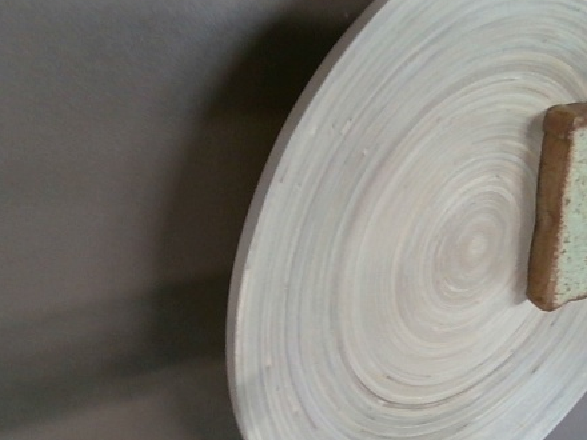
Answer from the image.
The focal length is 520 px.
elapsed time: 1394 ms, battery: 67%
Q: The spot at pixel (16,243) is how far from the camera?
A: roughly 169 millimetres
Q: Tell me the distance between the camera and the spot at pixel (310,188).
A: roughly 179 millimetres
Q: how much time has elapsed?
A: 1394 ms
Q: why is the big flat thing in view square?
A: it's not square, it's round.
Q: I'd like the distance from the camera to the spot at pixel (560,214).
A: roughly 262 millimetres
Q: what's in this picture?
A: a slice of bread with a brown crust sits on a round, pale plate with a pattern of concentric rings, on a grey-brown surface.
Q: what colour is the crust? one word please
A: brown
Q: Compare the plate near (419,312) with the spot at pixel (284,11): which one is closer to the camera?
A: the spot at pixel (284,11)
